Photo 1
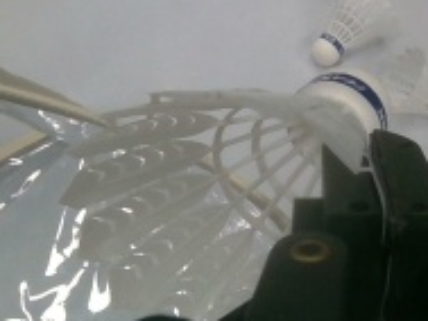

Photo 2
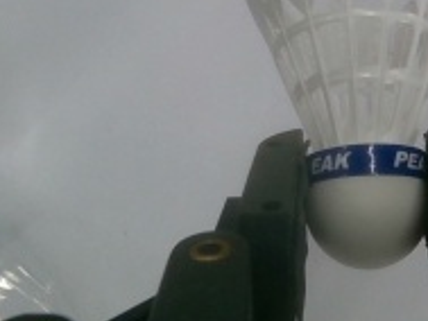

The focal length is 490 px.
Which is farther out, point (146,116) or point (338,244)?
As for point (146,116) and point (338,244), the farther away is point (146,116).
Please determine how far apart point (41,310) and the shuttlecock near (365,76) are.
The real-world distance between point (41,310) and the shuttlecock near (365,76) is approximately 252mm.
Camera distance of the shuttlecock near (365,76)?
The shuttlecock near (365,76) sits 89mm from the camera.
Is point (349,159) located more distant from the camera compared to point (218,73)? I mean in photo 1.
Nope
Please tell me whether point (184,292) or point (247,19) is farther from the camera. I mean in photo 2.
When point (184,292) and point (247,19) are compared by camera distance, the farther is point (247,19).
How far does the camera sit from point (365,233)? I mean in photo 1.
The depth of point (365,233) is 80mm.
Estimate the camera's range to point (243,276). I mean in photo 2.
In camera coordinates, point (243,276) has a depth of 65mm.
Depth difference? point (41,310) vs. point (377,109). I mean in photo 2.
How much farther point (41,310) is than point (377,109) from the camera: 200mm.
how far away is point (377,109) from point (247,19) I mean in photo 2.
The actual distance between point (247,19) and point (377,109) is close to 298mm.
